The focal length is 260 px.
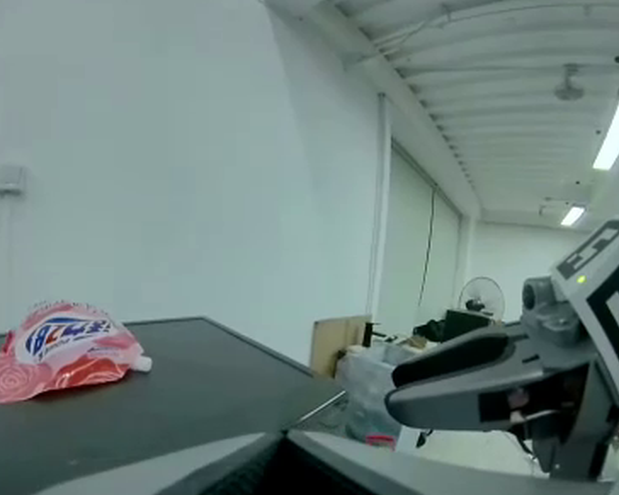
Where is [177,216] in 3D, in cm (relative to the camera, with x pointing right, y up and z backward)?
(-45.9, 12.2, -84.4)

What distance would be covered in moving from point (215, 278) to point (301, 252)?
19.07 inches

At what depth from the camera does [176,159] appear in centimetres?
84.2

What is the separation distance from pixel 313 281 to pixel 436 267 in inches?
104.34

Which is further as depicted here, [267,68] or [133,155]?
[267,68]

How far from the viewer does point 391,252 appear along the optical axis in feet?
7.59

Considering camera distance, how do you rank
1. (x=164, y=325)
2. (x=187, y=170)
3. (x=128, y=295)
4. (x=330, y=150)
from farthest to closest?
(x=330, y=150) → (x=187, y=170) → (x=128, y=295) → (x=164, y=325)

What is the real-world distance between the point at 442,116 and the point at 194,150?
2.46m

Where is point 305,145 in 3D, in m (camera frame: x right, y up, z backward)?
(-0.016, 0.522, -1.308)

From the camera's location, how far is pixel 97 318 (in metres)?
0.33

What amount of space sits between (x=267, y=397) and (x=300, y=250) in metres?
1.02

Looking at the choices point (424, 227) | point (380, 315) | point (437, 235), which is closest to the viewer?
point (380, 315)

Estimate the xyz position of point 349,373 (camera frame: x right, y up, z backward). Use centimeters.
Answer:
(25.1, -73.0, -138.3)

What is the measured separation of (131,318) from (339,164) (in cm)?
132.0

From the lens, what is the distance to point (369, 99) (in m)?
1.81

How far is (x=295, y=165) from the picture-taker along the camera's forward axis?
1.25 metres

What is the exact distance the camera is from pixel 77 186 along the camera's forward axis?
607 mm

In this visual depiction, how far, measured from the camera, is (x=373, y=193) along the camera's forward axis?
5.919ft

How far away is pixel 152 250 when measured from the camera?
0.78 metres

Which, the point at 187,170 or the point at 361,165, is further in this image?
the point at 361,165

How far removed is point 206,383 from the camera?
286 millimetres

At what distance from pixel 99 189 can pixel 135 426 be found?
77.5 centimetres

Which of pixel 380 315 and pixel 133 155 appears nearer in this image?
pixel 133 155
